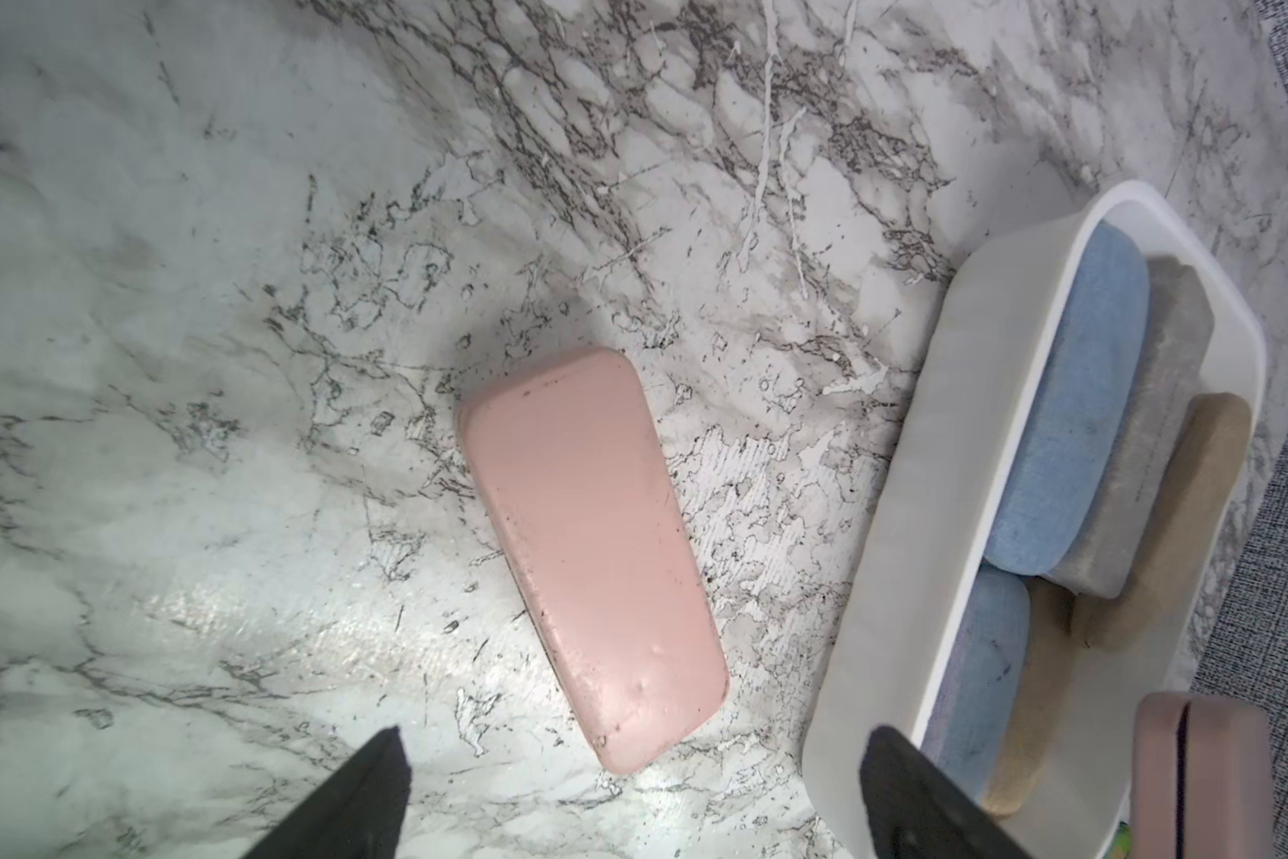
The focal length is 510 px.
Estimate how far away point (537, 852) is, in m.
0.238
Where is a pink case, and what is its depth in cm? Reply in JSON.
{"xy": [556, 429], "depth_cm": 17.8}
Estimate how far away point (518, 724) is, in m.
0.223
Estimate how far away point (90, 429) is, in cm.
15.1
